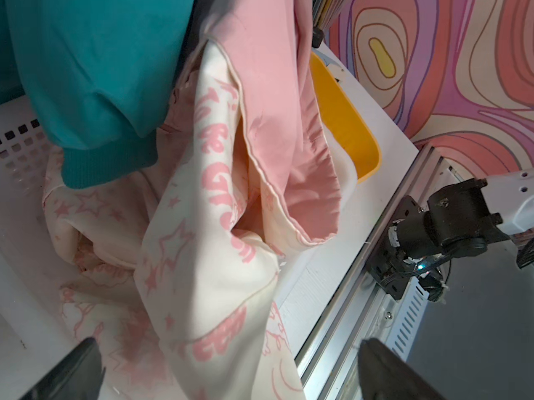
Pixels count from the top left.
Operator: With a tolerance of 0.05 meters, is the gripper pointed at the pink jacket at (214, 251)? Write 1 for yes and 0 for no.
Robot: 1
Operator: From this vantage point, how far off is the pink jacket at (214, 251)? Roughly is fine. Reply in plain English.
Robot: The depth at the pink jacket at (214, 251) is 0.10 meters.
